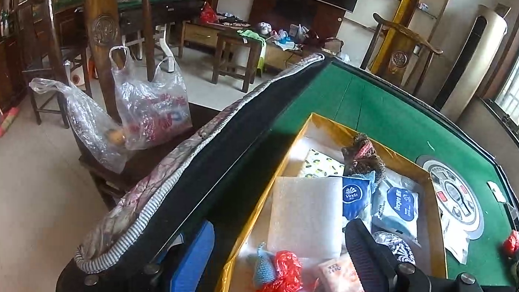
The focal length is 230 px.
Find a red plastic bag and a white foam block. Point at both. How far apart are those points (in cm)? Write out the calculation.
Red plastic bag: pixel (283, 275), depth ≈ 15.3 cm
White foam block: pixel (306, 211), depth ≈ 20.0 cm
Offset in the image plane ≈ 4.4 cm
Depth offset = 20.0 - 15.3 = 4.7 cm
Distance = sqrt(offset in the image plane^2 + depth offset^2) = sqrt(4.4^2 + 4.7^2) = 6.4 cm
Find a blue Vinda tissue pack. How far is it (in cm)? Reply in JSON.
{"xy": [354, 196], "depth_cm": 21.5}
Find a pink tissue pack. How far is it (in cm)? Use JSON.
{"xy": [338, 283], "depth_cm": 17.0}
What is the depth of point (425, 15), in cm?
151.6
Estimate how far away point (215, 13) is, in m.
2.187
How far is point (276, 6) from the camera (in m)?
2.070
